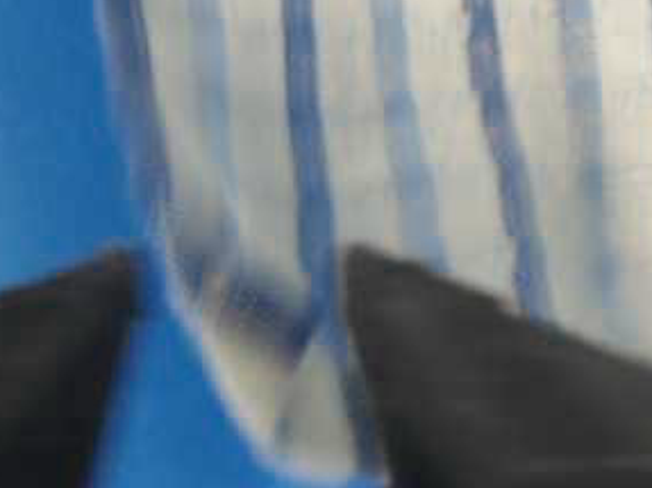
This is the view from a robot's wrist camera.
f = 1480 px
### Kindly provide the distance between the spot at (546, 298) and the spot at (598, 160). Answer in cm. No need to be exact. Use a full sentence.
Taking depth into account, the spot at (546, 298) and the spot at (598, 160) are 2cm apart.

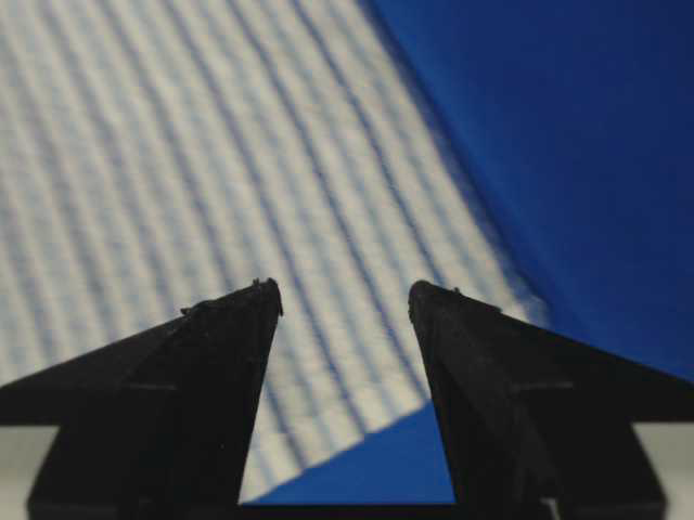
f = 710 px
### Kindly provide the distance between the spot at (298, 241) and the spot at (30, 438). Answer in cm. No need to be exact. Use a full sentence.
Taking depth into account, the spot at (298, 241) and the spot at (30, 438) are 22cm apart.

